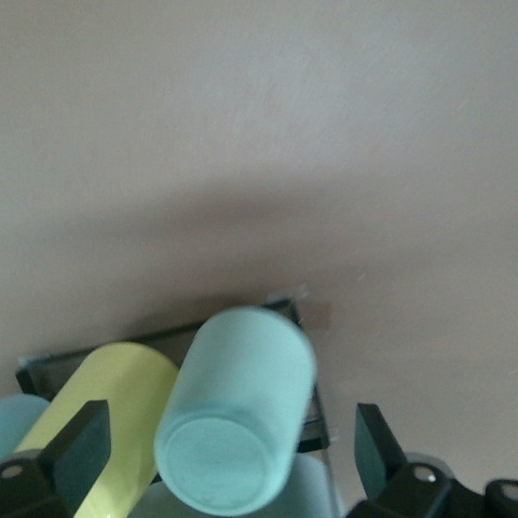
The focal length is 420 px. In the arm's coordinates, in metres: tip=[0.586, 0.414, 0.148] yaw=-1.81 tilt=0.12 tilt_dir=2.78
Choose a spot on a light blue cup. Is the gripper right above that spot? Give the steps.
Light blue cup: at (229, 432)
Spot straight below the gripper: (238, 392)
Gap right in the image ~ -0.003 m
Gap up in the image ~ -0.012 m
Image right, in the arm's axes = (cos(yaw), sin(yaw)) = (cos(-1.81), sin(-1.81)) = (-0.237, -0.972)
Image up, in the arm's axes = (-sin(yaw), cos(yaw)) = (0.972, -0.237)
Move = gap right * image right + gap up * image up = -0.003 * (-0.237, -0.972) + (-0.012) * (0.972, -0.237) = (-0.011, 0.006) m
Target = tip + move = (0.586, 0.414) + (-0.011, 0.006) = (0.575, 0.420) m
Length of the move = sqrt((-0.011)**2 + 0.006**2) = 0.013 m
Lined up (within 0.02 m)? 0.013 < 0.02, so yes
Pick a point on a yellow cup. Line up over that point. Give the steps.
Yellow cup: at (130, 375)
Spot straight below the gripper: (238, 392)
Gap right in the image ~ -0.059 m
Gap up in the image ~ -0.012 m (measured in the arm's xy plane; from this camera angle, the point appears above the landing spot)
Image right, in the arm's axes = (cos(yaw), sin(yaw)) = (cos(-1.81), sin(-1.81)) = (-0.237, -0.972)
Image up, in the arm's axes = (-sin(yaw), cos(yaw)) = (0.972, -0.237)
Move = gap right * image right + gap up * image up = -0.059 * (-0.237, -0.972) + (-0.012) * (0.972, -0.237) = (0.002, 0.060) m
Target = tip + move = (0.586, 0.414) + (0.002, 0.060) = (0.588, 0.474) m
Length of the move = sqrt(0.002**2 + 0.060**2) = 0.060 m
Lined up to begin with (within 0.02 m)? 0.060 >= 0.02, so no
